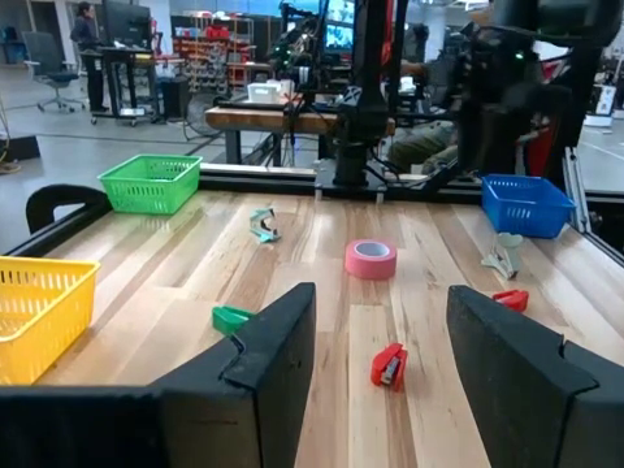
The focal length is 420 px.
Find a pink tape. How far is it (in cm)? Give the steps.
Pixel: (371, 254)
Opposite edges: (346, 259), (395, 259)
Size in the image = 395 - 346 = 49 px
True size: about 5.7 cm
Depth = focal length * true size / size in the image = 420 * 5.7 / 49 = 48.9 cm
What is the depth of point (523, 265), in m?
0.543
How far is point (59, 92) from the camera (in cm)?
416.3
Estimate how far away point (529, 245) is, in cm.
60.7
